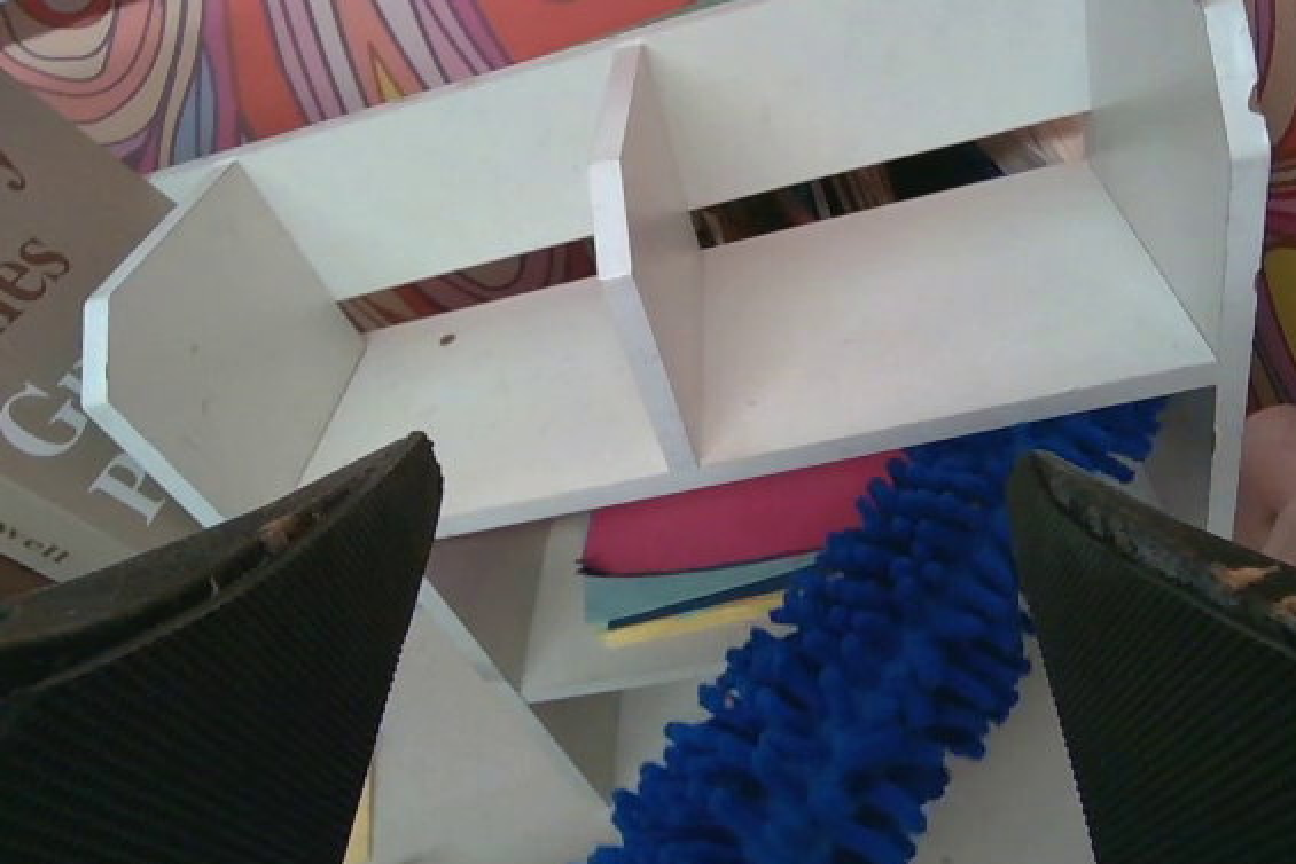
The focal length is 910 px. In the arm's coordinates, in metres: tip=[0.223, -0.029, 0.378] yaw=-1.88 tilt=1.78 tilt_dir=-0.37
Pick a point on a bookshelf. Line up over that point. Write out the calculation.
Bookshelf: at (918, 326)
Where the gripper would land: (886, 861)
Offset right in the image ≈ 0.042 m
Offset up in the image ≈ 0.186 m
Image right, in the arm's axes = (cos(yaw), sin(yaw)) = (cos(-1.88), sin(-1.88)) = (-0.304, -0.953)
Image up, in the arm's axes = (-sin(yaw), cos(yaw)) = (0.953, -0.304)
Move = offset right * image right + offset up * image up = 0.042 * (-0.304, -0.953) + 0.186 * (0.953, -0.304) = (0.164, -0.097) m
Target = tip + move = (0.223, -0.029) + (0.164, -0.097) = (0.387, -0.126) m
Length of the move = sqrt(0.164^2 + (-0.097)^2) = 0.191 m
Already lined up (within 0.02 m)? 0.191 >= 0.02, so no
